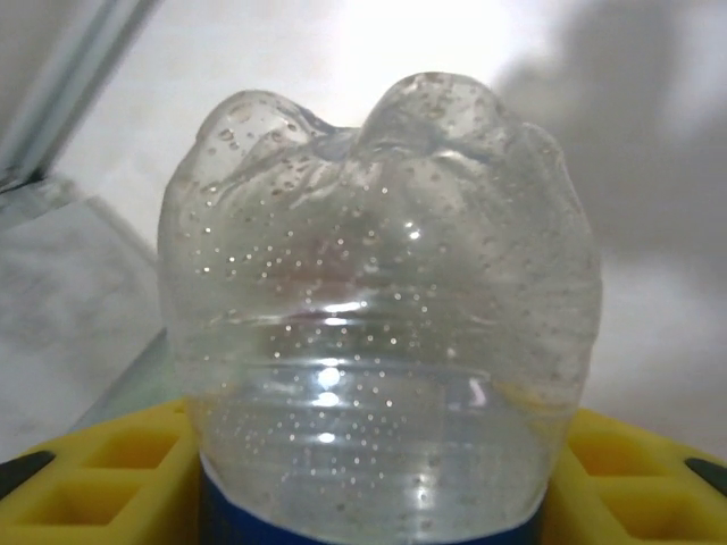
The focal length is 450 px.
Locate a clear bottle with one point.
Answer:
(375, 307)

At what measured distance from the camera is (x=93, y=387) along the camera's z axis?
1.307ft

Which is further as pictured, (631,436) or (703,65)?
(703,65)

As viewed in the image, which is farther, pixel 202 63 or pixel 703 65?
pixel 202 63

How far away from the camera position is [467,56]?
1.194 ft

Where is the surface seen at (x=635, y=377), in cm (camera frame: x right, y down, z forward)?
(29.2, 11.4, 46.9)

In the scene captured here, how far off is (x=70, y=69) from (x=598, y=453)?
0.503 metres

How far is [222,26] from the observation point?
1.295 feet

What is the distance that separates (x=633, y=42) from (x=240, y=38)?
1.059 ft

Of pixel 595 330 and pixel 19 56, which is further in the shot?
pixel 595 330

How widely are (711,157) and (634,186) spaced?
0.057m

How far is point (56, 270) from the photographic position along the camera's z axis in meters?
0.432

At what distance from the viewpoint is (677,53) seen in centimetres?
32.9

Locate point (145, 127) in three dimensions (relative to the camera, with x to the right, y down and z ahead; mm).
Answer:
(-224, -148, 458)

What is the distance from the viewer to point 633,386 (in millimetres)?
475

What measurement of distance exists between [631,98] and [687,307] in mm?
211

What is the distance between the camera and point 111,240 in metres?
0.500

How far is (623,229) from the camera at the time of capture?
0.400 metres
